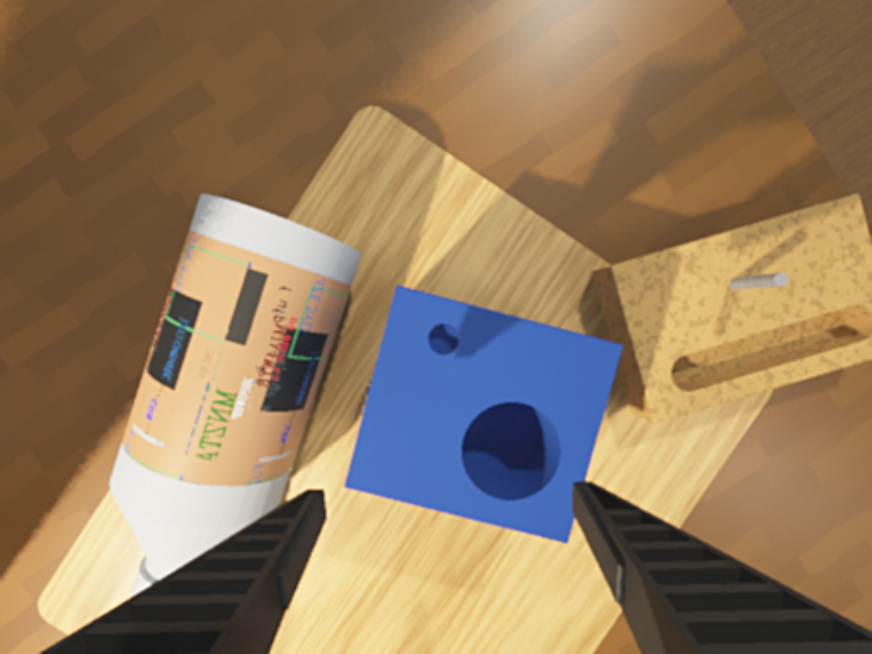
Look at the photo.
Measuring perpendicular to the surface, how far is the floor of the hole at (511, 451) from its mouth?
0.030 m
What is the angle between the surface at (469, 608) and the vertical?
90 deg
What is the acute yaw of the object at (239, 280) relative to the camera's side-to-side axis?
71 deg
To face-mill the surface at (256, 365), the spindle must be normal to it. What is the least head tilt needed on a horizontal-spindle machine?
61 deg
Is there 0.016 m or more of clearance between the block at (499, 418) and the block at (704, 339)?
yes
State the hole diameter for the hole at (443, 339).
0.012 m
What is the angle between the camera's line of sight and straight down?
2 deg
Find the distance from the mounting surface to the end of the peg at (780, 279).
0.026 m
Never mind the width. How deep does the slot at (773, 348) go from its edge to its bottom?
0.015 m
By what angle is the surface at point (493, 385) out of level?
0 deg
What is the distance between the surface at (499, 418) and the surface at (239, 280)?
0.121 m
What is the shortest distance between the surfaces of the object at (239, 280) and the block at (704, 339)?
0.119 m
